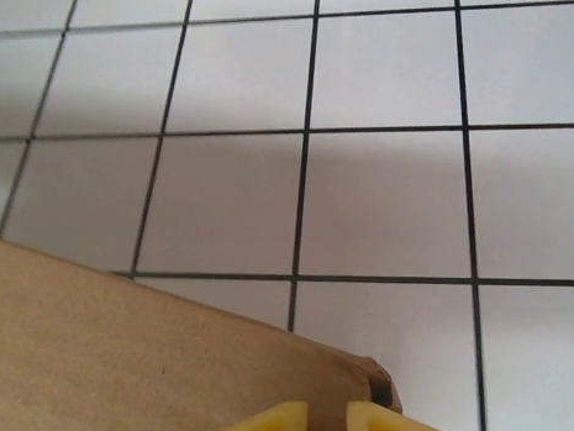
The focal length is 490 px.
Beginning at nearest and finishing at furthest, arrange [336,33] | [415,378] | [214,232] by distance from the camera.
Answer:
[415,378], [214,232], [336,33]

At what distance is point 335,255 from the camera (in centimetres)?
28.0

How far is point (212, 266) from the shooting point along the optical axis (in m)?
0.29

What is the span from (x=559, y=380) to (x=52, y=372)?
0.23m

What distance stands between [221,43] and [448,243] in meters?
0.22

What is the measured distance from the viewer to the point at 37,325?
0.12 meters

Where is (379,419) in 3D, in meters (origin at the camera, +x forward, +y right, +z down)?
(0.079, 0.016, 0.034)

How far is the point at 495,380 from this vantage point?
235 millimetres

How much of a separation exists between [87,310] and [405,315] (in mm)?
182

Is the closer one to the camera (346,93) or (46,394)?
(46,394)

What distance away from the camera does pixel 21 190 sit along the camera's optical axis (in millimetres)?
341

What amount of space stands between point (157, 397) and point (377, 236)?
0.20 meters

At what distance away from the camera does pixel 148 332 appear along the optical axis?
0.363 ft

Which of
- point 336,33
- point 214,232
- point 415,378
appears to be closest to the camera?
point 415,378

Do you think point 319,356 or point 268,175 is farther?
point 268,175

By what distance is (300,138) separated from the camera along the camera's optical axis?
319 millimetres

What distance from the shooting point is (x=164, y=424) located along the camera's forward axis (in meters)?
0.10

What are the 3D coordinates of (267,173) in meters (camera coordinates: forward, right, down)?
(0.312, -0.012, -0.026)

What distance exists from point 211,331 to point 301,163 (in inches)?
8.39

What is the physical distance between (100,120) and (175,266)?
13.2 centimetres

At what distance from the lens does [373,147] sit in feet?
1.01

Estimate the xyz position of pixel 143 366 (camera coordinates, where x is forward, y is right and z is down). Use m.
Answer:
(0.107, -0.032, 0.033)

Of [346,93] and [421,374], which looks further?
[346,93]
